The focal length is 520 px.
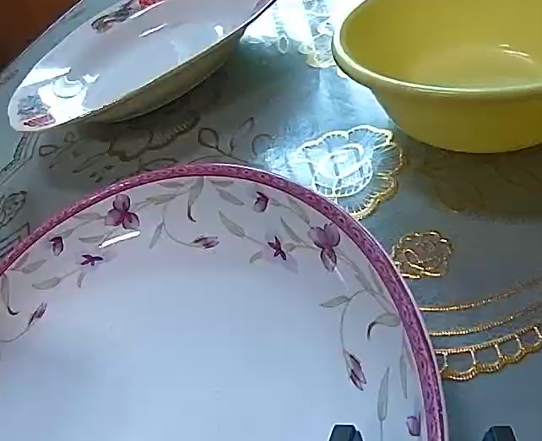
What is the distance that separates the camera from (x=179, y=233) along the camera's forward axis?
0.660ft

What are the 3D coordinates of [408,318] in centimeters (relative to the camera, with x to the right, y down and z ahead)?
(3.4, 2.5, 12.5)

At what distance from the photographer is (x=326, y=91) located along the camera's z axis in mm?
257

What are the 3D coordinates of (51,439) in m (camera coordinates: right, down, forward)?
(-0.087, 0.075, 0.171)

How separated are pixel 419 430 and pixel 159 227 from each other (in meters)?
0.131

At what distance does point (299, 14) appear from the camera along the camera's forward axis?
33.7 cm

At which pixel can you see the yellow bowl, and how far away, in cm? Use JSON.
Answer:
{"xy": [482, 59], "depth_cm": 21.4}

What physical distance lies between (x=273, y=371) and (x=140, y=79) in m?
0.263

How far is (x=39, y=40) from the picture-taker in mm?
579

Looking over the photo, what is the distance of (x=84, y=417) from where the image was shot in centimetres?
17.2

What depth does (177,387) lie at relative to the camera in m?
0.166

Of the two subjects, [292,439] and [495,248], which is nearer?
[292,439]

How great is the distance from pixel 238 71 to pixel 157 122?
56 mm

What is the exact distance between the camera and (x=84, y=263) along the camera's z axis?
21.1 centimetres

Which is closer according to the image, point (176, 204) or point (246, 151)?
point (176, 204)

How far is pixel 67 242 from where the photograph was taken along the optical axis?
21.2 centimetres

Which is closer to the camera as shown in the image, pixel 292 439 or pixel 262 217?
pixel 292 439
